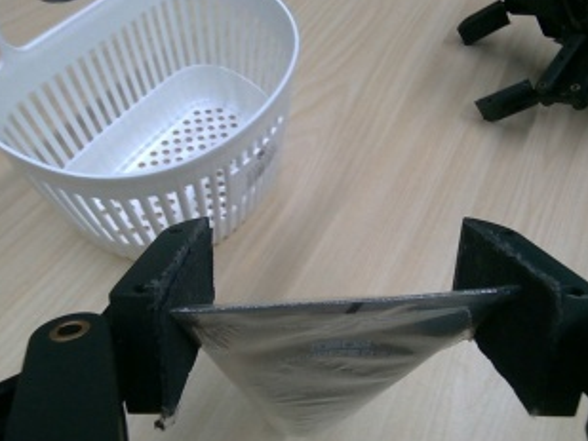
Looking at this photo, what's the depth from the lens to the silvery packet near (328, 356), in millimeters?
Somewhere near 78 mm.
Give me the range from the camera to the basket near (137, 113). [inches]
10.9 in.
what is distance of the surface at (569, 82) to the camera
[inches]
It's about 11.3 in away.
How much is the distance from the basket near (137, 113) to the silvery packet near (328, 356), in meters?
Best guess: 0.248 m.
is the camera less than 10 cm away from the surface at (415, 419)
No.
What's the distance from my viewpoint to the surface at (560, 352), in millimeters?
Roughly 67 mm from the viewpoint.
